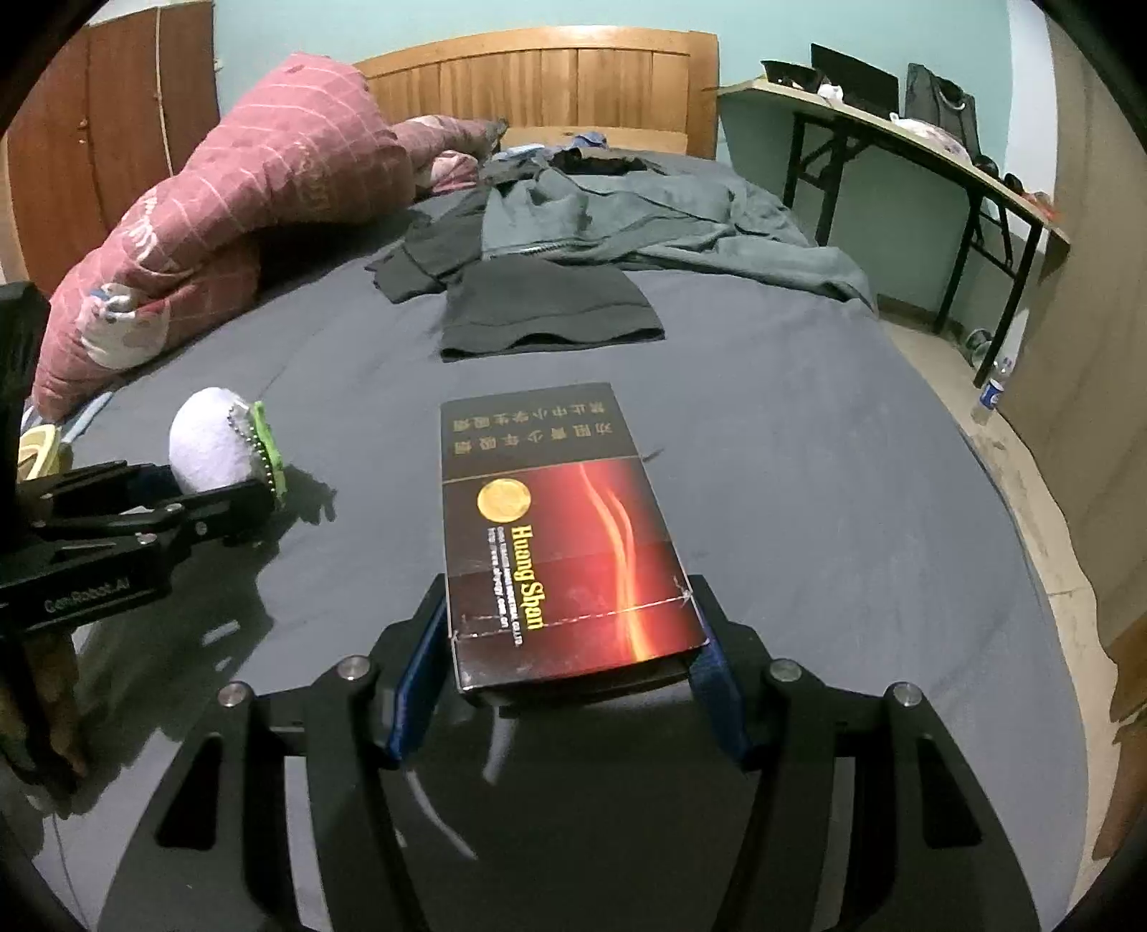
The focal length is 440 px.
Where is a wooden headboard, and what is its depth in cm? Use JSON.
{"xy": [571, 95], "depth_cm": 102.2}
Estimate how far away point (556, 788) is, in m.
0.097
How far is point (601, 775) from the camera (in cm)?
9.9
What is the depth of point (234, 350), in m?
0.303
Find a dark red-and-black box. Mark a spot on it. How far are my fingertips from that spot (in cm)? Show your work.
Where the fingertips would meet: pixel (572, 594), depth ≈ 12.9 cm
Dark red-and-black box: pixel (567, 587), depth ≈ 9.4 cm
Ahead = object depth − fingertip depth = 9.4 − 12.9 = -3.5 cm
Right of the fingertips ≈ -0.1 cm
Down from the fingertips ≈ -1.2 cm
Distance = √(ahead² + right² + down²) = √((-3.5)² + (-0.1)² + (-1.2)²) = 3.7 cm
